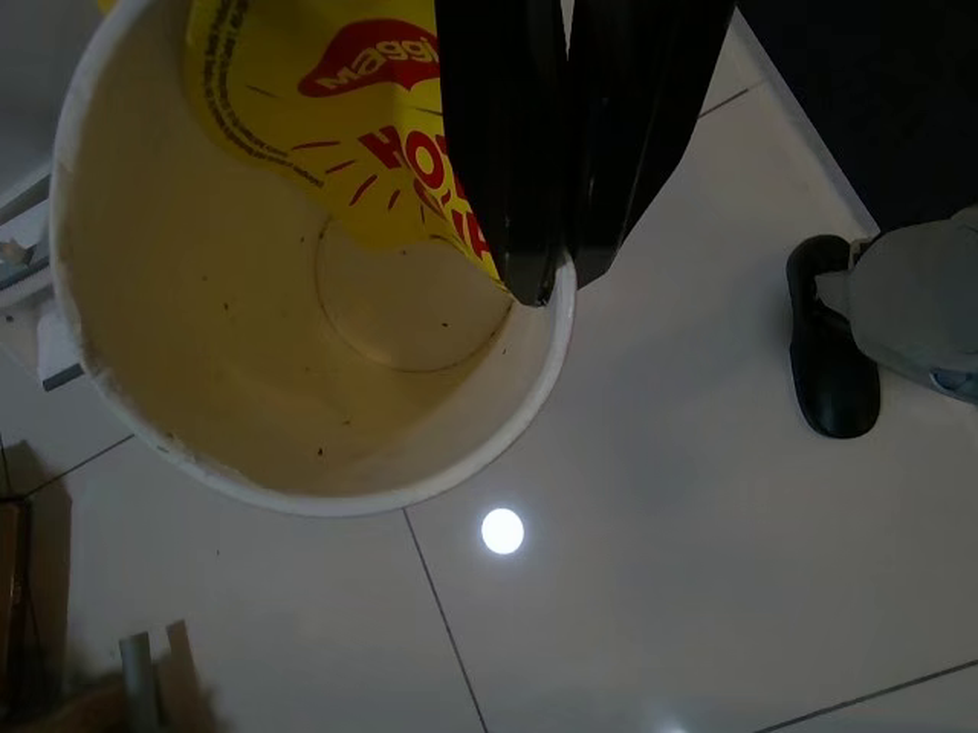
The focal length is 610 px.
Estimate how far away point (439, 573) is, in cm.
60.8
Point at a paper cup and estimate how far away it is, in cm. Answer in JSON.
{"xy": [211, 342], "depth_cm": 12.5}
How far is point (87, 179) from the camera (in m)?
0.09
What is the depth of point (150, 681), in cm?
58.2
